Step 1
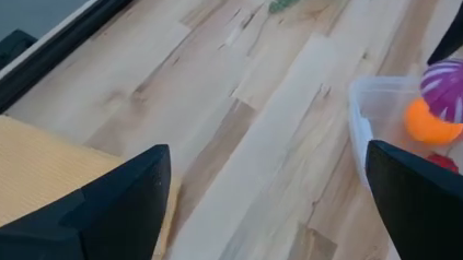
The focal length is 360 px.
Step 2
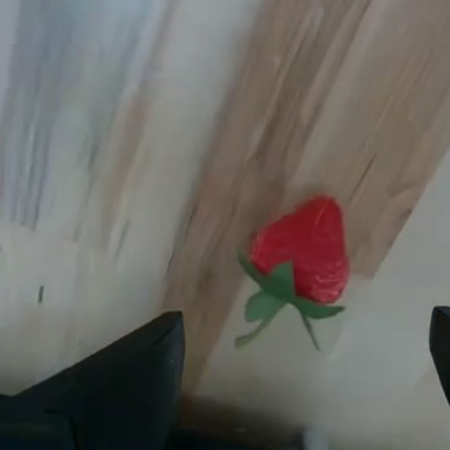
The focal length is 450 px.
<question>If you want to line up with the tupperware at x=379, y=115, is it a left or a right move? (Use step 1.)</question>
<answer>Right, that's it.</answer>
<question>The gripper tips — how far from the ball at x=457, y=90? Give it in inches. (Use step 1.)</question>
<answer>9 inches, roughly.</answer>
